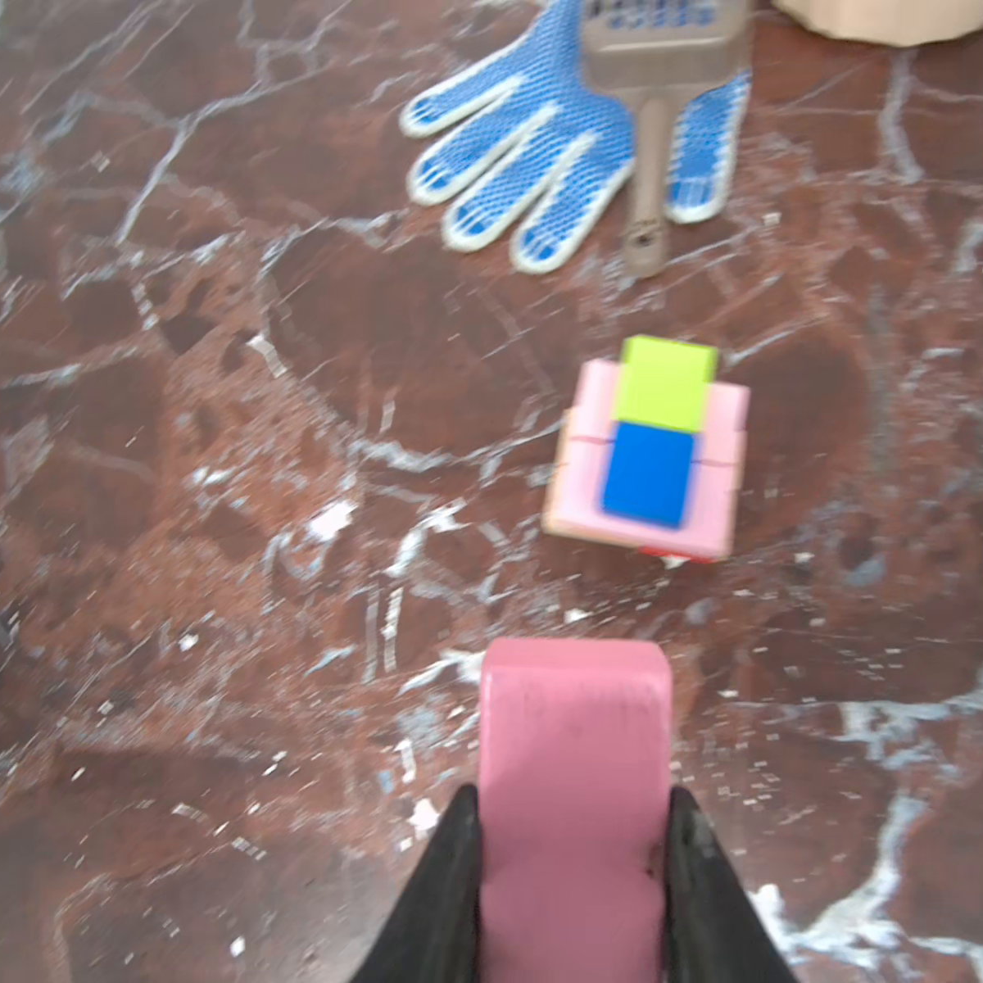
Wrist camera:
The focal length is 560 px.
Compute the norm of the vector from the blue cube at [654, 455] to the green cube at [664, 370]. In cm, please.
3.0 cm

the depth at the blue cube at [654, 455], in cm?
18.6 cm

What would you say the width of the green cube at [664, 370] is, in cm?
3.0 cm

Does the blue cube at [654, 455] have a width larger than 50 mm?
no

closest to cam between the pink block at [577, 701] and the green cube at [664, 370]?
the pink block

